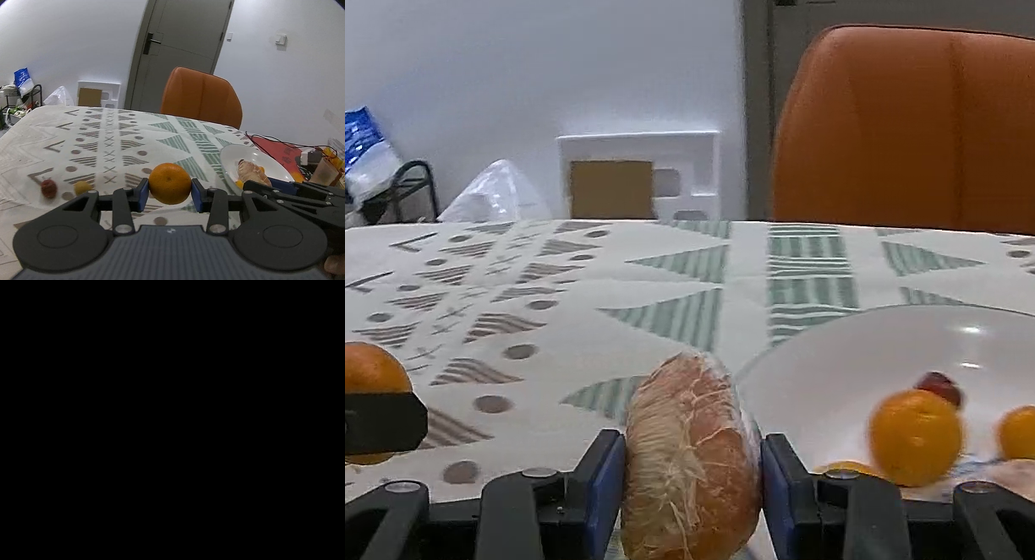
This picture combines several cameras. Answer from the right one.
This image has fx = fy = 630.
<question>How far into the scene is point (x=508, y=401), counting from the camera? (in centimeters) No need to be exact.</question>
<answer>around 31 centimeters</answer>
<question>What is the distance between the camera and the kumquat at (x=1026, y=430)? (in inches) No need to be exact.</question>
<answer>around 9 inches</answer>
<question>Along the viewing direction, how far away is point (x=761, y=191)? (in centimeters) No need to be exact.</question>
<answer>around 174 centimeters</answer>
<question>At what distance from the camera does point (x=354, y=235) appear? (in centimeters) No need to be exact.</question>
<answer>around 57 centimeters</answer>
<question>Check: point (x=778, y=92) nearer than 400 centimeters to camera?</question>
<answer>yes</answer>
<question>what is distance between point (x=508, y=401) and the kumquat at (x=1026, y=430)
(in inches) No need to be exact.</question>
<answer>around 10 inches</answer>
